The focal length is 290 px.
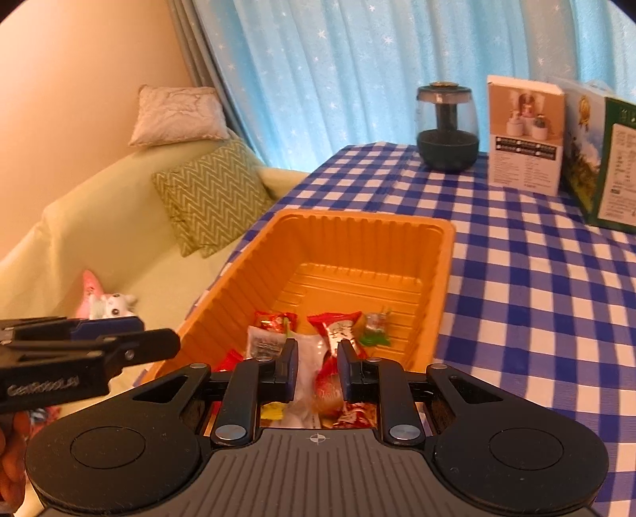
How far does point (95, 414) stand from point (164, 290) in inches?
42.32

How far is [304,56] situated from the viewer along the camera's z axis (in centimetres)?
84.5

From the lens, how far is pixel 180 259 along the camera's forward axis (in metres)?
1.127

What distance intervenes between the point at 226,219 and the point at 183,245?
8.59 inches

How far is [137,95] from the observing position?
1.059 metres

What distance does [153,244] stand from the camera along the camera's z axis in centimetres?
112.2

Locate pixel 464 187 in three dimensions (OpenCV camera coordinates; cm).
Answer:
(25.2, -15.1, 44.9)

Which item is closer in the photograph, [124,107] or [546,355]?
[546,355]

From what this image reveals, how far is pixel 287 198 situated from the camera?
1.778ft

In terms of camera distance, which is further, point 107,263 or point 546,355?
point 107,263

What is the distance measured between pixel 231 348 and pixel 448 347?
213 millimetres

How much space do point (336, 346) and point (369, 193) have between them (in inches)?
12.58

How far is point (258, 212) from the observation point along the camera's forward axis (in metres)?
1.177

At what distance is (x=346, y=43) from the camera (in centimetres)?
71.3

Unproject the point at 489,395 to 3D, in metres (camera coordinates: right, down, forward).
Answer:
(0.047, 0.033, 0.067)

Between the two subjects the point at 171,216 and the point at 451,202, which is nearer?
the point at 451,202

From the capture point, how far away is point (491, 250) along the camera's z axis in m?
0.325

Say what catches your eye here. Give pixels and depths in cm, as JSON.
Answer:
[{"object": "red snack", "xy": [326, 388], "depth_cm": 23.0}]
